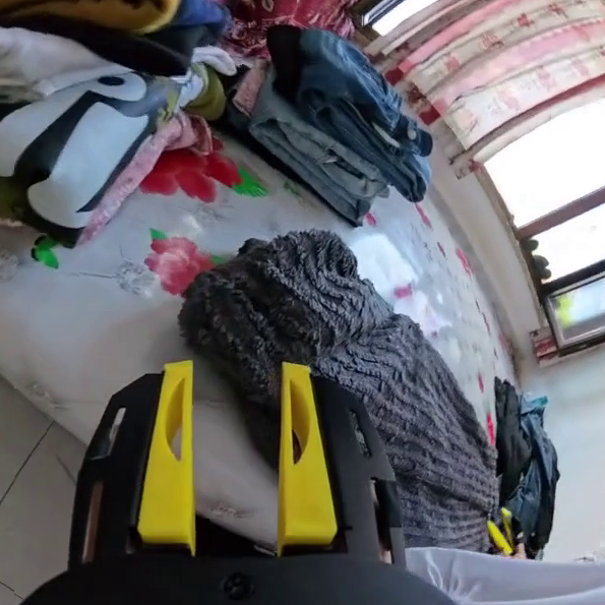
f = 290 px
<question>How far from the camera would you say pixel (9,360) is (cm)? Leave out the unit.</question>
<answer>14.6</answer>
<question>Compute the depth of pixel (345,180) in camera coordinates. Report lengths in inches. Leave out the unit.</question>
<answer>19.9</answer>
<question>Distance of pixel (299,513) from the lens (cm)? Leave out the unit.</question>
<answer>5.7</answer>
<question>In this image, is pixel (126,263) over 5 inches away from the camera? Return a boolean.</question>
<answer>true</answer>
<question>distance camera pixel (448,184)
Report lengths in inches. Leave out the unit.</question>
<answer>68.2</answer>
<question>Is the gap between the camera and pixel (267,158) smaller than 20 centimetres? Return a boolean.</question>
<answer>false</answer>
